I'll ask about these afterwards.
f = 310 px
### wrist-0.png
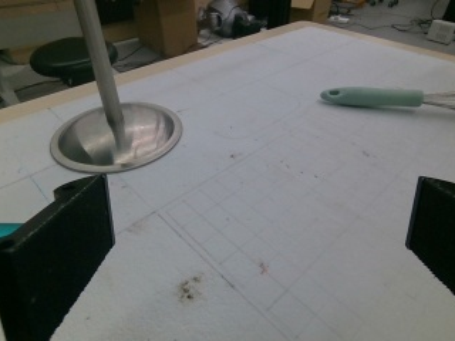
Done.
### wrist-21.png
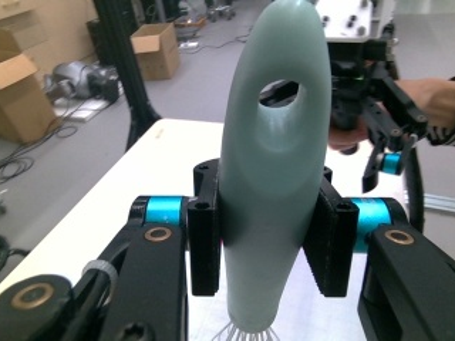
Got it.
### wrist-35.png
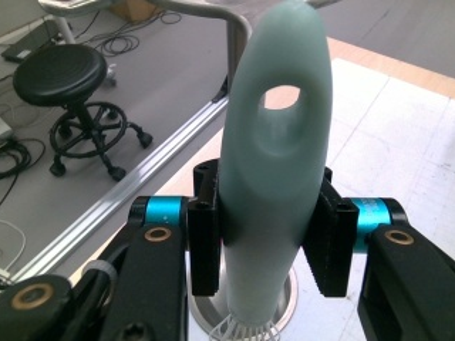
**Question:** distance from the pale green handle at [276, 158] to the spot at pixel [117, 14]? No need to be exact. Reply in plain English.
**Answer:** Close to 2.43 m.

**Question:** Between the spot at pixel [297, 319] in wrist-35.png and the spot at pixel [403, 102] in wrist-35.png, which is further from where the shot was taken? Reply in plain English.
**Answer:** It would be the spot at pixel [403, 102] in wrist-35.png.

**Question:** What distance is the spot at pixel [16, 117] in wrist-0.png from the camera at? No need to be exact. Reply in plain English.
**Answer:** Somewhere near 0.39 m.

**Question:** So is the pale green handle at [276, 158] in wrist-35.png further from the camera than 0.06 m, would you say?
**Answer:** Yes.

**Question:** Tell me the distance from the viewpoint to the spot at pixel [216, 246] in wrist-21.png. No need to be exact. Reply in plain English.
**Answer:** 0.09 m, roughly.

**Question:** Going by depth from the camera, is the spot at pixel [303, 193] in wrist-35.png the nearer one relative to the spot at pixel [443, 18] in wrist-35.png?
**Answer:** Yes.

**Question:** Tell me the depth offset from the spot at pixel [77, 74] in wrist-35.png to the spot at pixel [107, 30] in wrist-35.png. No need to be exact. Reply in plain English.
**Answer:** About 0.98 m.

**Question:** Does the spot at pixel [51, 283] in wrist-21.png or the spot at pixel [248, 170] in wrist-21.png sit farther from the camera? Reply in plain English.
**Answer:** My answer is the spot at pixel [248, 170] in wrist-21.png.

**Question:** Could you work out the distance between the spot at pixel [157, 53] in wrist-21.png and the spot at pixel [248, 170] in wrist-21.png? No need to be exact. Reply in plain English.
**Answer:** That's roughly 2.64 m.

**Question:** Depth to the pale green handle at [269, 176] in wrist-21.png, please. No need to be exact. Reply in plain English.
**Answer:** 0.08 m from the camera.

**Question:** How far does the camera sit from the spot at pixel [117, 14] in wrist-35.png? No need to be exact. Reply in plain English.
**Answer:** Roughly 2.12 m from the viewpoint.

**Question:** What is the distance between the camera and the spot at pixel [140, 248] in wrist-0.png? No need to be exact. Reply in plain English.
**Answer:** Its depth is about 0.24 m.

